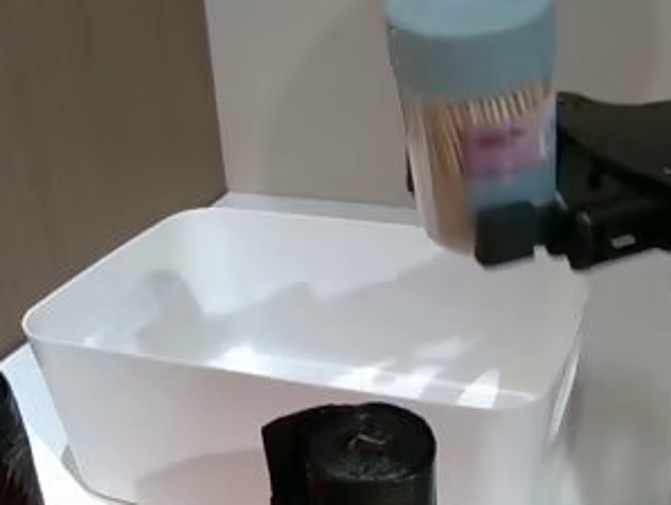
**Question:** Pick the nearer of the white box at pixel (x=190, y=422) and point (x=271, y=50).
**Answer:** The white box at pixel (x=190, y=422) sits closer.

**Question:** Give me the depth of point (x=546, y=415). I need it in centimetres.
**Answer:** I'd say 41.8 centimetres.

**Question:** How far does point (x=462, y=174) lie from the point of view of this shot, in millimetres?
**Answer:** It's roughly 265 millimetres from the lens.

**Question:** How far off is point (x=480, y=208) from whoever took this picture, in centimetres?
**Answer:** Roughly 27.1 centimetres from the viewpoint.

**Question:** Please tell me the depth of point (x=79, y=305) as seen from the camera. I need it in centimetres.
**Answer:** 55.2 centimetres, roughly.

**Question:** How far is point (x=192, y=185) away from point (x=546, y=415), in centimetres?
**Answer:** Roughly 59.6 centimetres.

